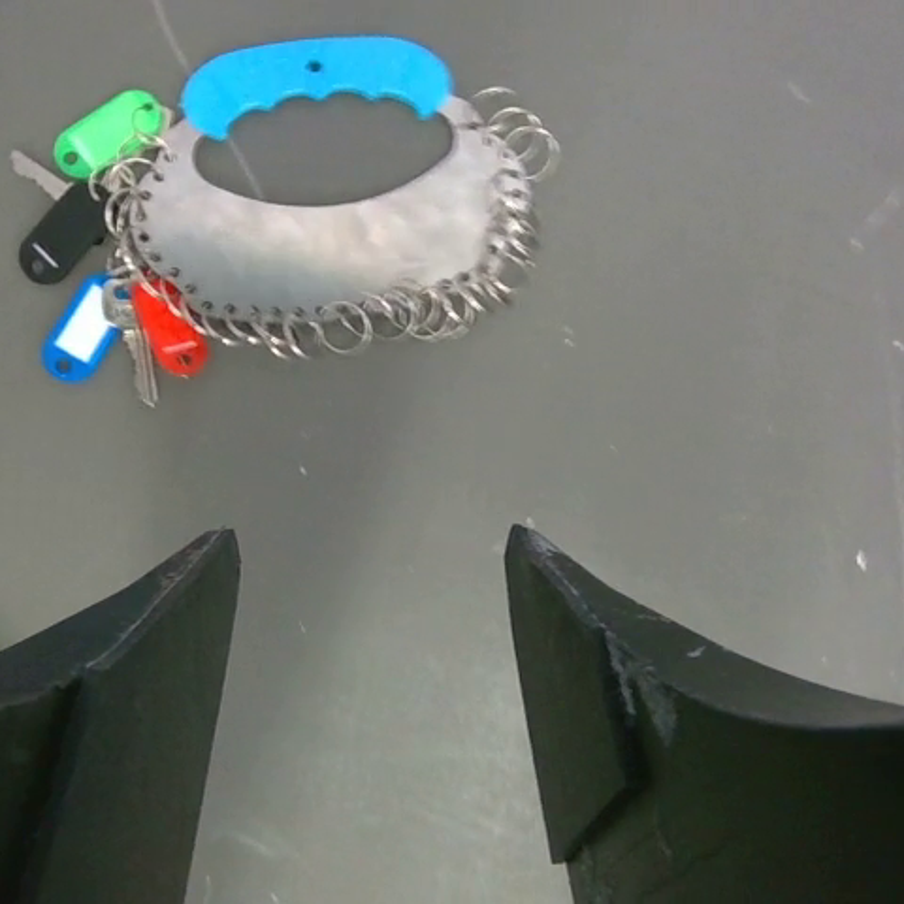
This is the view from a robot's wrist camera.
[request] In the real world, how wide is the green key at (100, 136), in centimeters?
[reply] 2.0 cm
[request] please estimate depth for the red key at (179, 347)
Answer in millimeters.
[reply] 308 mm
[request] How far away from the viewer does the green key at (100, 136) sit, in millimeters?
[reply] 307 mm
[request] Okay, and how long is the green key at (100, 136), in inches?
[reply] 1.9 in
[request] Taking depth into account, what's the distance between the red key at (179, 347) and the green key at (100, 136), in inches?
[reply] 3.7 in
